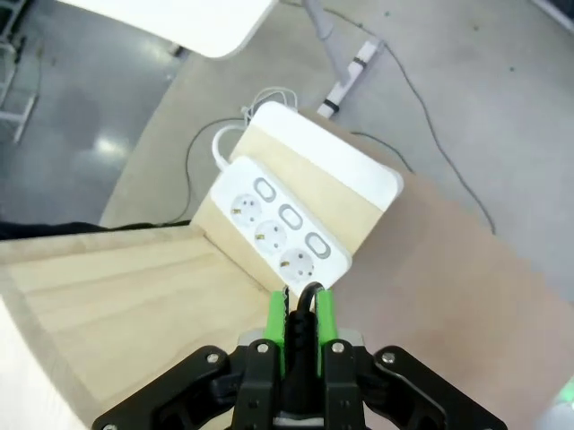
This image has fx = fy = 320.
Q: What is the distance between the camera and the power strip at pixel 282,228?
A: 13.6 in
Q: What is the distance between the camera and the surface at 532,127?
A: 41.0 in
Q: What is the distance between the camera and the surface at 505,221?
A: 43.6 in
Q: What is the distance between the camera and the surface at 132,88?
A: 70.1 in
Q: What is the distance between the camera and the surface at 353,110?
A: 51.1 in
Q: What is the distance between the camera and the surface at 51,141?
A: 83.0 in
